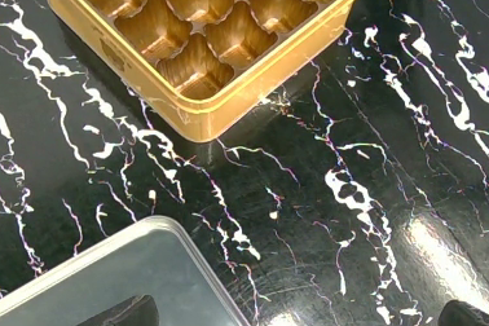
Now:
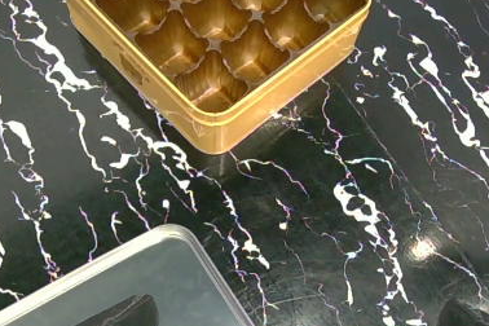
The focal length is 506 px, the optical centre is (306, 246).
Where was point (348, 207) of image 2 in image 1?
[340, 195]
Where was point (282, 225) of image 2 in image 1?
[273, 214]
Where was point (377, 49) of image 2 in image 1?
[368, 30]
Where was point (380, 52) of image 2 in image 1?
[372, 33]
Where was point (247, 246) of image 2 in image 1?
[237, 236]
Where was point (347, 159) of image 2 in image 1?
[338, 145]
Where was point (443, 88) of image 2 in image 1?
[436, 70]
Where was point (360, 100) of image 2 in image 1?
[351, 83]
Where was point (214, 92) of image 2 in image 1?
[199, 77]
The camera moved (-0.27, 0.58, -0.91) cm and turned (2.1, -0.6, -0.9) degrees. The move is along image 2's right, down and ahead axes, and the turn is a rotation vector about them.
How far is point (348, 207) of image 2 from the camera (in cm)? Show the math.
In image 1: (340, 195)
Lens distortion: small
With the camera's turn undone = (340, 195) rotated by (-2.1, 0.6, 0.9) degrees = (346, 214)
Disparity in y = 214 - 207 = 7 px, too small to triangulate
Depth by eye ≈ 40.5 cm
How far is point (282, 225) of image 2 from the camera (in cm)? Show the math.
In image 1: (273, 214)
Lens distortion: small
With the camera's turn undone = (273, 214) rotated by (-2.1, 0.6, 0.9) degrees = (279, 232)
Disparity in y = 232 - 225 = 7 px, too small to triangulate
Depth by eye ≈ 39.0 cm
